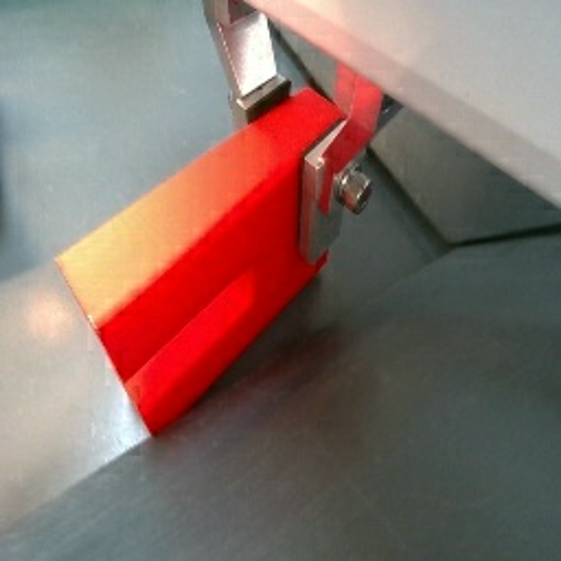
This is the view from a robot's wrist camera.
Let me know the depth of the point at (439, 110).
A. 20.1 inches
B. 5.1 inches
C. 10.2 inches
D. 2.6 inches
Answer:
D
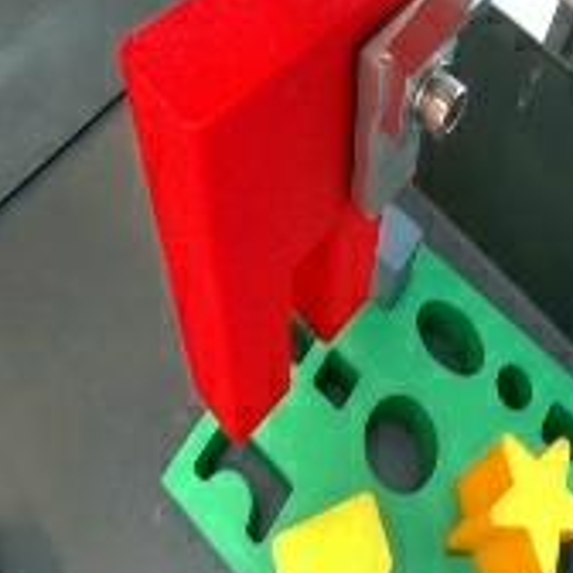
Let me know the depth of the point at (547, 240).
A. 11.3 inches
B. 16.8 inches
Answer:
B
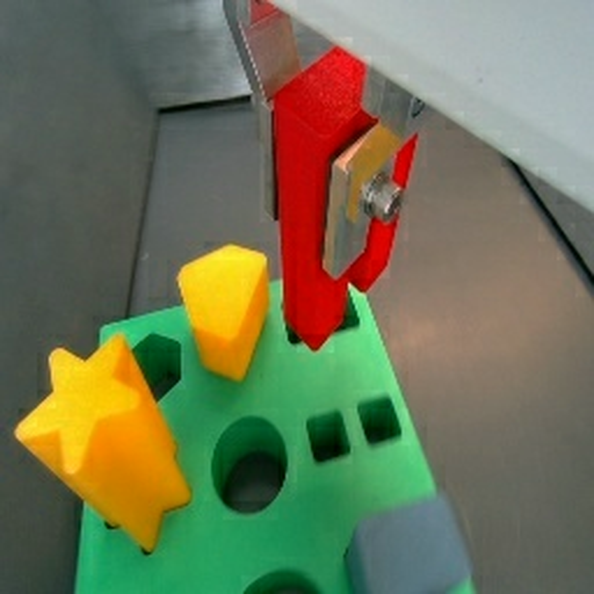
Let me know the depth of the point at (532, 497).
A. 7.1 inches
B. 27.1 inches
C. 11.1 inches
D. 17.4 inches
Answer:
C
